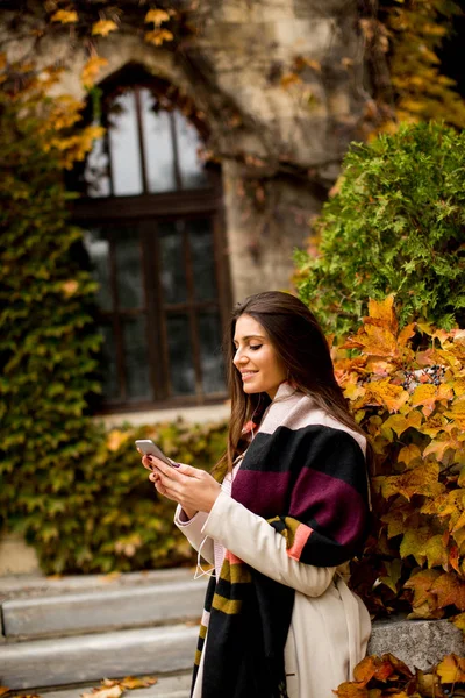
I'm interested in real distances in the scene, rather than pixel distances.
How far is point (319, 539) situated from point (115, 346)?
3.74 m

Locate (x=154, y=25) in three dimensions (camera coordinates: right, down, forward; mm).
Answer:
(-574, -2367, 5270)

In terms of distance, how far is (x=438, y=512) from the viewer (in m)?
2.07

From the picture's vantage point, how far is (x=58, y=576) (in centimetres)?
460

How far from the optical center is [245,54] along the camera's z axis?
17.7 feet

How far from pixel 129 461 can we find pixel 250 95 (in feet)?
9.30

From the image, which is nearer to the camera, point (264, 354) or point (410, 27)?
point (264, 354)

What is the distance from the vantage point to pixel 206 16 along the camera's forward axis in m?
5.31

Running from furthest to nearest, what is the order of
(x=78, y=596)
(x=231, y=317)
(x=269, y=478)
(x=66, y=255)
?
(x=66, y=255) → (x=78, y=596) → (x=231, y=317) → (x=269, y=478)

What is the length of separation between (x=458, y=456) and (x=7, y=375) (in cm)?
345

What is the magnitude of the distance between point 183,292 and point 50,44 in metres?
2.01

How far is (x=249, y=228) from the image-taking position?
17.6 feet

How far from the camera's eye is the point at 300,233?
5.38m

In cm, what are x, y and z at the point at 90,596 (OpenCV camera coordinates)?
(-79, 137, 401)

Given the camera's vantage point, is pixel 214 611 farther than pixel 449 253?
No

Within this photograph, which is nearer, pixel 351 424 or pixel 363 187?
pixel 351 424

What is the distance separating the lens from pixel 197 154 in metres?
5.51

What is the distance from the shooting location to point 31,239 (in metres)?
4.79

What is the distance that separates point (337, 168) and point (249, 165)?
0.67 metres

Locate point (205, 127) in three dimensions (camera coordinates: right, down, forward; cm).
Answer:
(-21, -168, 546)

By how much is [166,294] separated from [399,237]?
3032 mm

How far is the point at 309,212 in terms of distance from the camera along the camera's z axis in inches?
214

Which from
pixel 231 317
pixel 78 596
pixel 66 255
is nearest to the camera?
pixel 231 317
